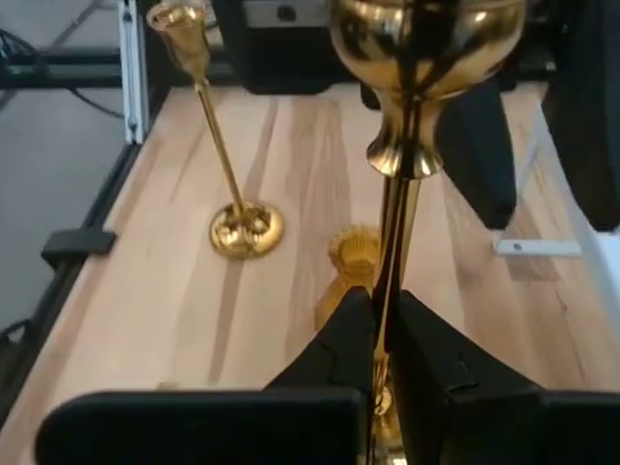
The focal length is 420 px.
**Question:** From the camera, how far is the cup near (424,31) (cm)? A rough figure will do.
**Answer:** 6

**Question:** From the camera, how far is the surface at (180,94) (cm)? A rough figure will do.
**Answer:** 53

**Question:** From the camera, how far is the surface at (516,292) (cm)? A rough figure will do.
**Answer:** 32

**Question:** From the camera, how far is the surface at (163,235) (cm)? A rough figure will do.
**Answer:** 39

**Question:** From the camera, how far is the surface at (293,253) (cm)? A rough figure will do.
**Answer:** 36

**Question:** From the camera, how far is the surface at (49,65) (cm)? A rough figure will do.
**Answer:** 56

